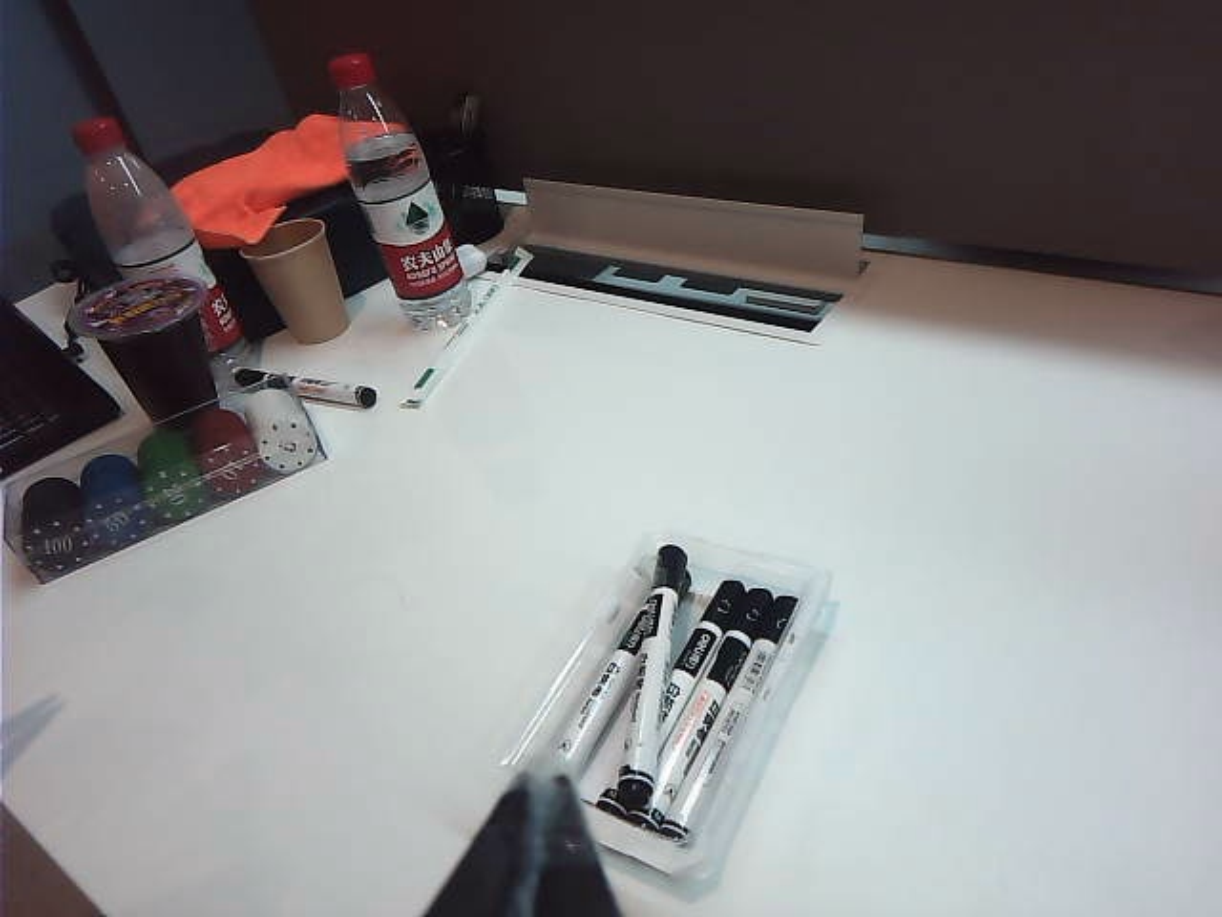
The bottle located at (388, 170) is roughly 2.3 inches across.
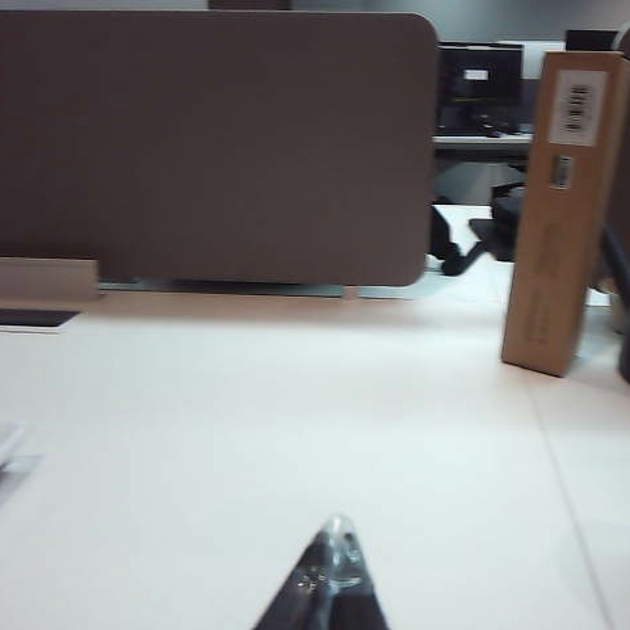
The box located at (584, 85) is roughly 2.8 inches across.
